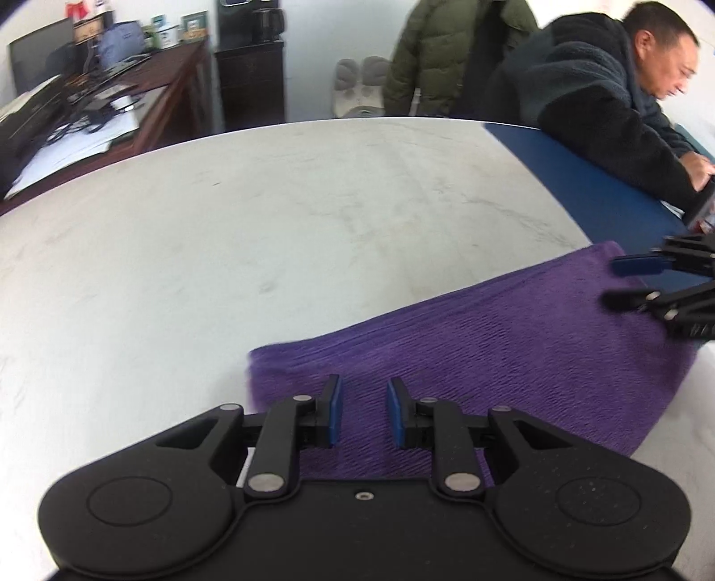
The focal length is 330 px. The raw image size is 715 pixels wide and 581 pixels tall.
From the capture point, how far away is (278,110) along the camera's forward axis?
4.531 ft

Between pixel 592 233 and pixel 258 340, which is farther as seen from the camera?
pixel 592 233

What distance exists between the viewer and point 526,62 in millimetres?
498

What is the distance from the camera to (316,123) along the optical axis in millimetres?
366

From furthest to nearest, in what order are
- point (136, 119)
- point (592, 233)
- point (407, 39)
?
point (407, 39)
point (136, 119)
point (592, 233)

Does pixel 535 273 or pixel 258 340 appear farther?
pixel 535 273

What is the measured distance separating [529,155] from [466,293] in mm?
285

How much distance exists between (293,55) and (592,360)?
1.789m

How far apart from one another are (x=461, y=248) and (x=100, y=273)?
295mm

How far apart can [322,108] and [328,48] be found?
35.7 cm

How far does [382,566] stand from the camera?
41mm

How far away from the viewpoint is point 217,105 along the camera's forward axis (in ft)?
4.225

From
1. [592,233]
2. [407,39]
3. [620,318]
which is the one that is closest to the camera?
[620,318]

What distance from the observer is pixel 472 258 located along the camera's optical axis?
0.815ft

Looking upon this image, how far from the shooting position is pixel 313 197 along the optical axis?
27.7cm

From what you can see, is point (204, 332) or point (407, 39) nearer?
point (204, 332)

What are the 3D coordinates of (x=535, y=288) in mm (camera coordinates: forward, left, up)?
(227, -128, 15)

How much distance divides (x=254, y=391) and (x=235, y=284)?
0.085 metres

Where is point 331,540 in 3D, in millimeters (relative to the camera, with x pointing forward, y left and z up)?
(47, 5, -38)

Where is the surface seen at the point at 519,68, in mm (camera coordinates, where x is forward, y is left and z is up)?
(523, -333, 510)

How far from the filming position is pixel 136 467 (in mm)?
56

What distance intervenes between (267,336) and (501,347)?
0.143 m

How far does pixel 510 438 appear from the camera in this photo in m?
0.076
